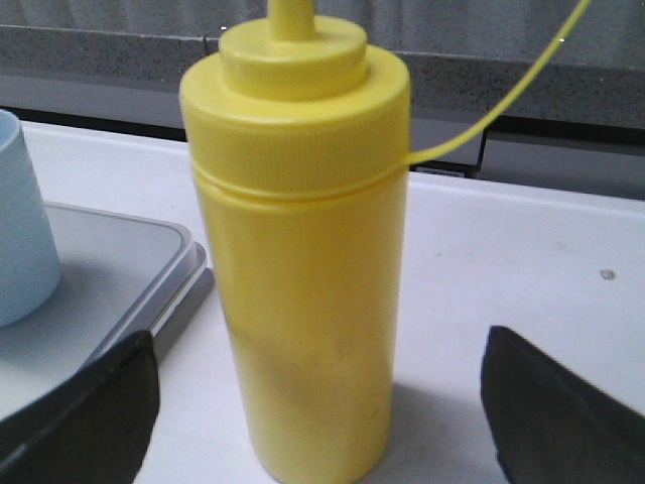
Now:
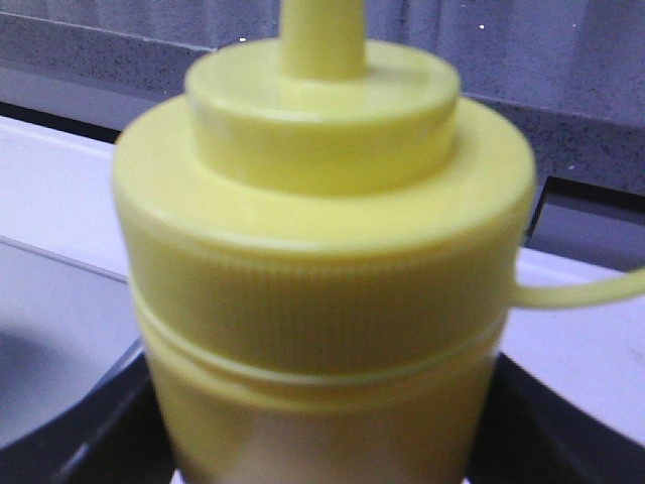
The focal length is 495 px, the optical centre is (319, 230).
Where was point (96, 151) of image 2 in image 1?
[108, 139]
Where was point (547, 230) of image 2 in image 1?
[490, 164]
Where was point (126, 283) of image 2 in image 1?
[159, 226]
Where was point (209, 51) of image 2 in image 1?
[196, 40]
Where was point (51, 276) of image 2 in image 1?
[100, 227]
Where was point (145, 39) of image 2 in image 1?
[141, 36]
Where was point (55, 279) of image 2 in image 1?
[104, 229]
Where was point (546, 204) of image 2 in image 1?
[488, 140]
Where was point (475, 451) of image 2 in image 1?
on the gripper
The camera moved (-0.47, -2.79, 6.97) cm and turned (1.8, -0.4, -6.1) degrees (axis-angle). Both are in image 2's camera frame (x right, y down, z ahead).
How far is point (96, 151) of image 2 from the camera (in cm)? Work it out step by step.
In image 1: (108, 139)
Lens distortion: small
Without the rotation = (108, 139) rotated by (-1.8, 0.4, 6.1) degrees = (123, 134)
Parallax in x = 123 - 96 = 27 px
Pixels from centre = 123 - 319 = -196 px
Depth = (focal length × move right - pixels from centre × move ahead) / parallax = (495 × (-0.47) - (-196) × 6.97) / 27 = (-232.65 - (-1366.12)) / 27 = 1133.47 / 27 = 42.0 cm
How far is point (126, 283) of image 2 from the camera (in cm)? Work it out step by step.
In image 1: (159, 226)
Lens distortion: small
Without the rotation = (159, 226) rotated by (-1.8, 0.4, 6.1) degrees = (163, 225)
Parallax in y = 225 - 283 = -58 px
Pixels from centre = 225 - 230 = -5 px
Depth = (focal length × move down - pixels from centre × move ahead) / parallax = (495 × (-2.79) - (-5) × 6.97) / (-58) = (-1381.05 - (-34.85)) / (-58) = -1346.2 / (-58) = 23.2 cm
